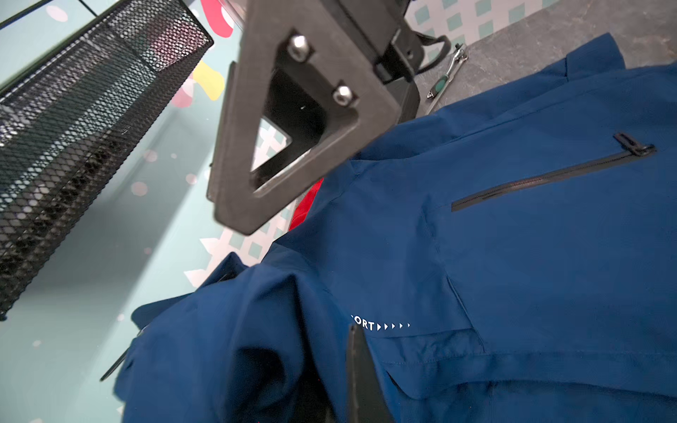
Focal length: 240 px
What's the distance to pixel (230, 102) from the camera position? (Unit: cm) The z-distance from the camera to pixel (230, 102) is 8 cm.
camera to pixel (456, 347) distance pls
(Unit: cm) The camera sees pixel (456, 347) at a depth of 20 cm.
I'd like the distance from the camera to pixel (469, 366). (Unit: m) Seen from the camera, pixel (469, 366) lies at a depth of 0.19 m.
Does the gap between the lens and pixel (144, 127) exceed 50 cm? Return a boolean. false
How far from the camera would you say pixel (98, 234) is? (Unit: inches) The z-distance from the camera to pixel (98, 234) is 13 in.
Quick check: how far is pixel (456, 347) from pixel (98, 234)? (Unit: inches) Pixel (456, 347) and pixel (98, 234) are 19 in apart.
